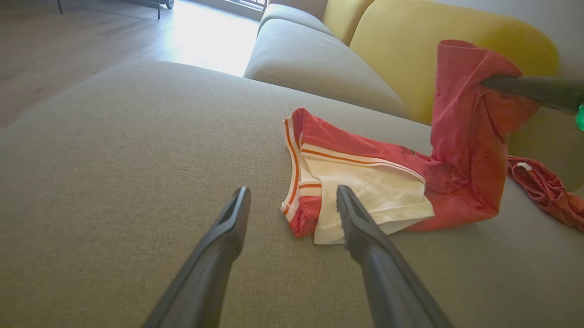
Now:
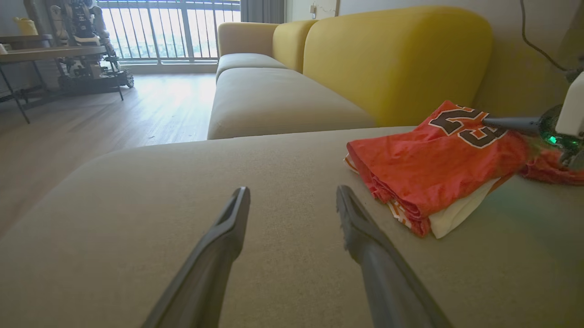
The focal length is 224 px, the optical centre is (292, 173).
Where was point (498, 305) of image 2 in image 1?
[489, 300]
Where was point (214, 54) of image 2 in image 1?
[261, 1]
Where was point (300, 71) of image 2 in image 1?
[347, 43]
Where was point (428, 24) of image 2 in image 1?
[500, 34]
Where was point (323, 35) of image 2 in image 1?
[385, 13]
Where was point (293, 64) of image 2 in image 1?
[342, 34]
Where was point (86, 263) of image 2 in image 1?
[129, 147]
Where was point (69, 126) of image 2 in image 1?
[101, 29]
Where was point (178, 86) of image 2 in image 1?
[217, 22]
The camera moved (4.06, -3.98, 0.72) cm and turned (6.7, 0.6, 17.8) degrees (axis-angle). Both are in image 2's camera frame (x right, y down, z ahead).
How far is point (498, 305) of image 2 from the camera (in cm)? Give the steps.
Same point in image 1: (489, 300)
Lens distortion: too large to triangulate
Depth by eye ≈ 20.6 cm
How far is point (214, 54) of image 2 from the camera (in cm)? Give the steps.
Same point in image 1: (261, 1)
Lens distortion: small
Without the rotation = (261, 1) rotated by (-6.7, -0.6, -17.8) degrees = (217, 55)
Shift in x = 217 − 214 = 3 px, too small to triangulate
Depth by eye ≈ 348.6 cm
